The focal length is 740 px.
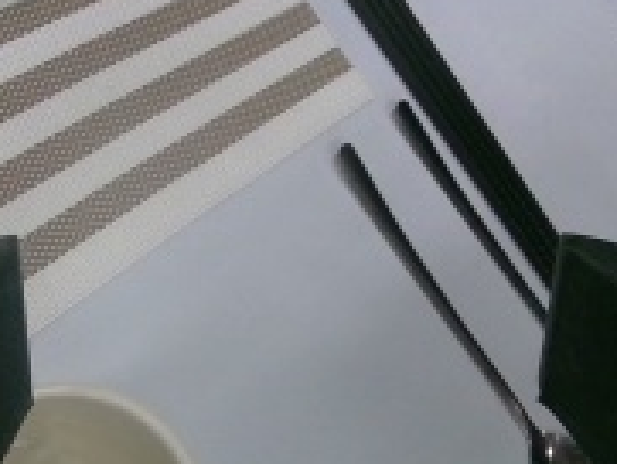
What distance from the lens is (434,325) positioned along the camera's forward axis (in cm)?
28.9

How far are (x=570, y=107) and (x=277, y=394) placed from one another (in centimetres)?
21.8

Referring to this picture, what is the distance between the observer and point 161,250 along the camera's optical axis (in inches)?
9.41

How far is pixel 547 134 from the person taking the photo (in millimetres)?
358

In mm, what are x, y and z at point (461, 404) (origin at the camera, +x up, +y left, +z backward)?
(-64, -56, -284)

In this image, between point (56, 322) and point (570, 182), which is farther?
point (570, 182)

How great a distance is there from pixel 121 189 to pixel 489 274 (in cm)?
15.6

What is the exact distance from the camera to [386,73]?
316 mm

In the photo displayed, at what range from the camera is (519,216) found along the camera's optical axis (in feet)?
1.072

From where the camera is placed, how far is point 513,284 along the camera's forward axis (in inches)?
12.43

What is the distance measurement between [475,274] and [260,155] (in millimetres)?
102

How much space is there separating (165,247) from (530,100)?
0.202m

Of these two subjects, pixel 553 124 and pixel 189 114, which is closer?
pixel 189 114

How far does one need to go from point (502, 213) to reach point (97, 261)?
17.6 cm

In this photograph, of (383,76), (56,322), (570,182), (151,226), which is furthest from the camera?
(570,182)

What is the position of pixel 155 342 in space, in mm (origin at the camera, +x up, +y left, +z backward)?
(-35, 48, -228)

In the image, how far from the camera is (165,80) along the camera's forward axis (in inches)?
10.18

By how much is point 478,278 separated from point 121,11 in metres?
0.173

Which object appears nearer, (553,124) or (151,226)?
(151,226)

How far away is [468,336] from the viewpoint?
0.294 metres

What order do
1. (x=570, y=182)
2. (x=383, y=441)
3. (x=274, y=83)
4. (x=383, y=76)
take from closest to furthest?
(x=383, y=441), (x=274, y=83), (x=383, y=76), (x=570, y=182)

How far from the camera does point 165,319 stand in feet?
0.761

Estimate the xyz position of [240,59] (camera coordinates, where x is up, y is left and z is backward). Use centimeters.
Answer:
(6.5, 2.6, -27.9)
